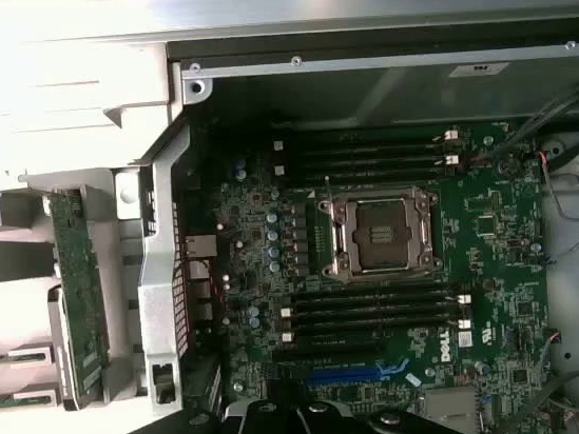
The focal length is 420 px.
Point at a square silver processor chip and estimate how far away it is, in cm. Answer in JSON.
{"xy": [382, 238], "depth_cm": 34.9}
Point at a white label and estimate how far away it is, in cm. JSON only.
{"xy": [468, 70], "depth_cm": 24.4}
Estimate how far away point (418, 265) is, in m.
0.349
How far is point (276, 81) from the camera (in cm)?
22.2
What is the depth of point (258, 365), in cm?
35.2
